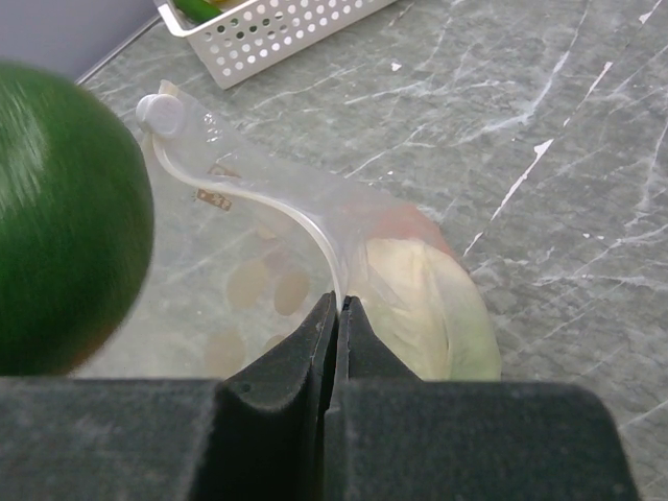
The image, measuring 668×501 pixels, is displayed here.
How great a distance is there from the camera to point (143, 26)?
23.72 inches

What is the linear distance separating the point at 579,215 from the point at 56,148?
1.208ft

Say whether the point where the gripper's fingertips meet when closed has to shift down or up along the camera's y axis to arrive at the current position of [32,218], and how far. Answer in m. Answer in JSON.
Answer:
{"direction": "up", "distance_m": 0.024}

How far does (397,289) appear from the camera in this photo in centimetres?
19.9

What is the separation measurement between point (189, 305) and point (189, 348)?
0.038 m

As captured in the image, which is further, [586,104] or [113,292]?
[586,104]

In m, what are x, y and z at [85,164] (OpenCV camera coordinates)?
(-0.054, -0.019, 0.100)

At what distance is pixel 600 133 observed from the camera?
0.387 meters

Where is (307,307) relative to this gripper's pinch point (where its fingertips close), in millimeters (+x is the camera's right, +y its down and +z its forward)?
(-24, 29, 226)

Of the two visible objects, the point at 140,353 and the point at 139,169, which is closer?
the point at 139,169

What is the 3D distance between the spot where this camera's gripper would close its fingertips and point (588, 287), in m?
0.264

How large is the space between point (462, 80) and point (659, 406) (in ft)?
1.078

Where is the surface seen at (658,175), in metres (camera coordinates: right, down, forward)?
(0.269, -0.062, 0.359)

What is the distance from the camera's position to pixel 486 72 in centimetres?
44.4

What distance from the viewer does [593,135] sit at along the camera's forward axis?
38.8cm

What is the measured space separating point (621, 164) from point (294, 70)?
1.118 feet

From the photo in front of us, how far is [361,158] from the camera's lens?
430mm

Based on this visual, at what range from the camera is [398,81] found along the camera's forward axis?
0.463m

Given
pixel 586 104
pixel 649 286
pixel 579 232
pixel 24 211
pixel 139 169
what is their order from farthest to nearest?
1. pixel 586 104
2. pixel 579 232
3. pixel 649 286
4. pixel 139 169
5. pixel 24 211

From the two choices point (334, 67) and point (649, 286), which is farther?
point (334, 67)

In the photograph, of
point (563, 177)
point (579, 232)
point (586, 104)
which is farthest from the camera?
point (586, 104)

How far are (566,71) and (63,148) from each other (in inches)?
18.03

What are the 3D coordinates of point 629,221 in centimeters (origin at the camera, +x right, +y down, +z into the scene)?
(23.6, -2.3, 34.7)

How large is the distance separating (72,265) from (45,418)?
0.239 feet

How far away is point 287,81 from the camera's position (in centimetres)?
49.7

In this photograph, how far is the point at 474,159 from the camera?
1.322 feet

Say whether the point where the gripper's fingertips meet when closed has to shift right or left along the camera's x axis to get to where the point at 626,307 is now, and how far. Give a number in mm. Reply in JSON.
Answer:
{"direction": "right", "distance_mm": 213}
